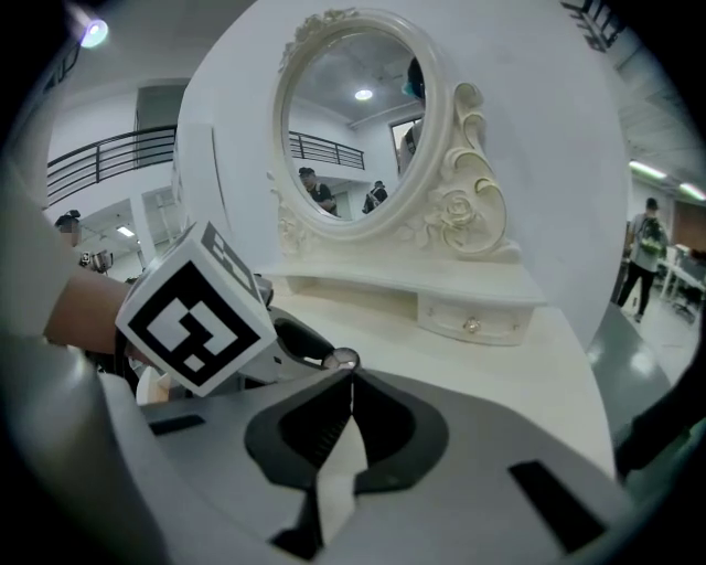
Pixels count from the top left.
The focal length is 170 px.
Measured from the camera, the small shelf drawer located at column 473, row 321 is 0.203 metres away.
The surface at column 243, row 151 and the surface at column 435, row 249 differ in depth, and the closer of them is the surface at column 435, row 249.
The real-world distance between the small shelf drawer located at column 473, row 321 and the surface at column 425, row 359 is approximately 0.087 metres.
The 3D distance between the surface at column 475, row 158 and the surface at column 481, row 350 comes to 0.306 metres.
